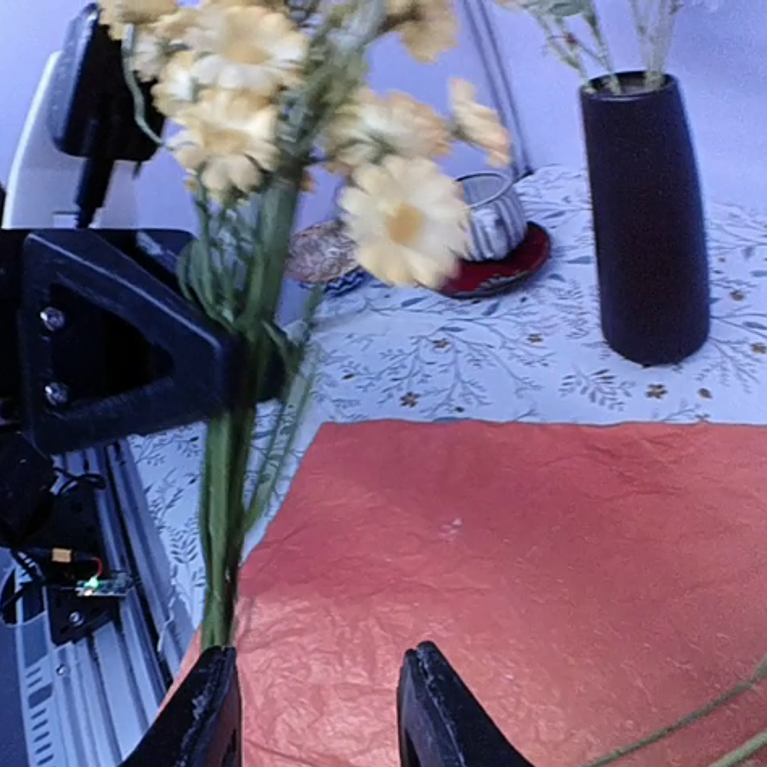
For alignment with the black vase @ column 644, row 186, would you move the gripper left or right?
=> right
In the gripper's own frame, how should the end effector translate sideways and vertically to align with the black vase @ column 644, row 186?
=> right by 0.215 m; up by 0.078 m
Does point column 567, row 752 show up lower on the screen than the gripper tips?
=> yes
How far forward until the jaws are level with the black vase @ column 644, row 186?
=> 0.258 m
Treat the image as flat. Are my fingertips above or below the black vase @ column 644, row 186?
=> below
